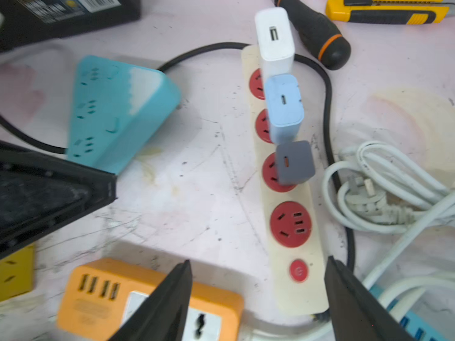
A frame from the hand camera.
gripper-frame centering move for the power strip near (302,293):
1.5 inches right, 3.3 inches down
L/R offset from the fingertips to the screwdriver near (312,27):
2.4 inches right
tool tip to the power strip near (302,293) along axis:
1.7 inches
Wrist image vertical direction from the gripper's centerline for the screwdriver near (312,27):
up
